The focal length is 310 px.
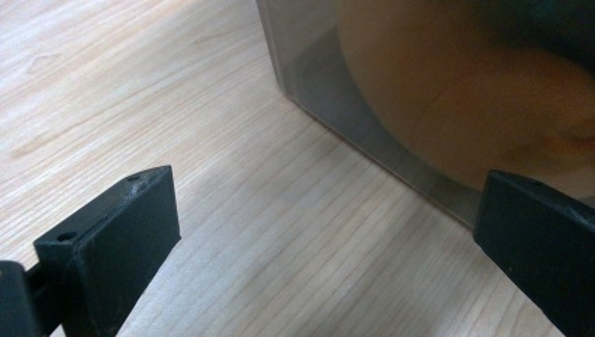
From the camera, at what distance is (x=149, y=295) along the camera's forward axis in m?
0.126

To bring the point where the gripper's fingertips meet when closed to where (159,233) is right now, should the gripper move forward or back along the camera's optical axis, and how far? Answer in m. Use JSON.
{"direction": "back", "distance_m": 0.037}

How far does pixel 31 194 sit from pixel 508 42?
202mm

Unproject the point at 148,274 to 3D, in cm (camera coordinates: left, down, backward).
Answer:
(3.6, 2.5, -7.2)

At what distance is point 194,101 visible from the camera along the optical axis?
173mm

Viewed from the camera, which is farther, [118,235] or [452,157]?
[452,157]

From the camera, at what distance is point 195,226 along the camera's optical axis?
0.139 metres

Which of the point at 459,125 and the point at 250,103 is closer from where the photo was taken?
the point at 459,125

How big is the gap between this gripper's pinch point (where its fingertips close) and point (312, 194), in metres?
0.032

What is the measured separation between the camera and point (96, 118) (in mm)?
169

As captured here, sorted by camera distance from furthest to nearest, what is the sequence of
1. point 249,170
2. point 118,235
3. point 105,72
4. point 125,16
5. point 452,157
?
point 125,16
point 105,72
point 249,170
point 452,157
point 118,235

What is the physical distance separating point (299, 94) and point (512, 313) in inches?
5.26

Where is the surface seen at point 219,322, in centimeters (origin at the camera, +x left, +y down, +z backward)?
(3.1, 6.1, -12.1)

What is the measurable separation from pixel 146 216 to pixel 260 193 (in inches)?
3.02

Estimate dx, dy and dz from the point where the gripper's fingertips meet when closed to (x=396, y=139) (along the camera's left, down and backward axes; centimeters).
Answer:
(-3.2, -2.0, -1.4)

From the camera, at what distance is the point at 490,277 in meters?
0.126

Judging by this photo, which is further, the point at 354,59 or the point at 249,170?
the point at 249,170

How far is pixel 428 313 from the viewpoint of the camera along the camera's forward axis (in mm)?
121

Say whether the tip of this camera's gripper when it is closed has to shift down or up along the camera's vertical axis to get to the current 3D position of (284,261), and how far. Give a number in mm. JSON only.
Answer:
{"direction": "down", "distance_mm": 33}

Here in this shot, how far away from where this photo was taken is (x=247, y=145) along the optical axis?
15.9cm

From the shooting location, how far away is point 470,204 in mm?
113

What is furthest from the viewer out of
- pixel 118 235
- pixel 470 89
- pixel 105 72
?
pixel 105 72

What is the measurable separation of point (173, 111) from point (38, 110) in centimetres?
7.9

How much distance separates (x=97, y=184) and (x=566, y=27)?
18.3cm

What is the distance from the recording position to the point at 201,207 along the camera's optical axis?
5.66 inches

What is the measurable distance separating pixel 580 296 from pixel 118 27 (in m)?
0.259

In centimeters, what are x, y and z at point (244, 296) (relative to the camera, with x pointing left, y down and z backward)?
(2.2, 5.3, -12.5)
